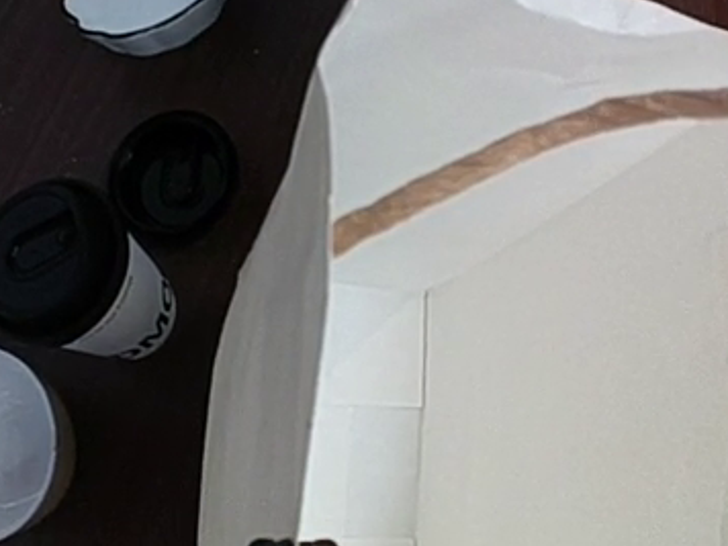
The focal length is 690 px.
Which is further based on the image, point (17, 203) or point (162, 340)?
point (162, 340)

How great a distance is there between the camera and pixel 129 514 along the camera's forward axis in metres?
0.383

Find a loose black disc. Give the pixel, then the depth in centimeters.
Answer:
(172, 174), 43.8 centimeters

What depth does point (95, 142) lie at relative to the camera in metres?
0.465

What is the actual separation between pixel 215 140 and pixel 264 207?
53mm

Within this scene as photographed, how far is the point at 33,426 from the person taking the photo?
38.6cm

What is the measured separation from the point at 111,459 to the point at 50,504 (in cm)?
6.0

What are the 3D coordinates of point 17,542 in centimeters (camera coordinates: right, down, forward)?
(-21.8, 18.0, 38.3)

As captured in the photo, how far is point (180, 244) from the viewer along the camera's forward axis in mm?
430

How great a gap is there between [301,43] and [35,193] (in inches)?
9.10

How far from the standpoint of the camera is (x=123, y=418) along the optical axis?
40.2cm

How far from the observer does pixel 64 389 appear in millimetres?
411

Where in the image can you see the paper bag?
[575,379]

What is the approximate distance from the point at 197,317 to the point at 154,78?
18.9 centimetres

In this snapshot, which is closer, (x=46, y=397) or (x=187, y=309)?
(x=46, y=397)

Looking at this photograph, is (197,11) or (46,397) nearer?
(46,397)

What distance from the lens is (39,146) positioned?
0.471 meters

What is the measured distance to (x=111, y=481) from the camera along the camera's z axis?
390 millimetres

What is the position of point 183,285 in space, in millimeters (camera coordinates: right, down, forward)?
(-114, 8, 424)
